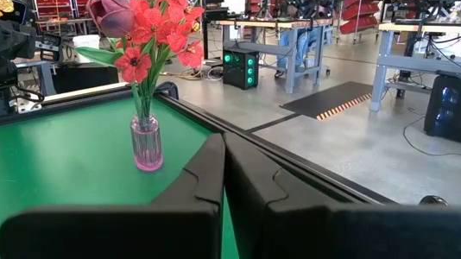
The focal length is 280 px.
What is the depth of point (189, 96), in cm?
340.0
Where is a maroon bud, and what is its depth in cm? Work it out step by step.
Position in the image: (112, 15)
Edges: (95, 22), (129, 3)
Apparent size = √((129 - 95)² + (22 - 3)²) = 39 px
True size ≈ 3.3 cm
Depth = focal length × true size / apparent size = 280 × 3.3 / 39 = 23.7 cm
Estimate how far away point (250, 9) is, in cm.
399.4
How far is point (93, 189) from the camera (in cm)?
38.9
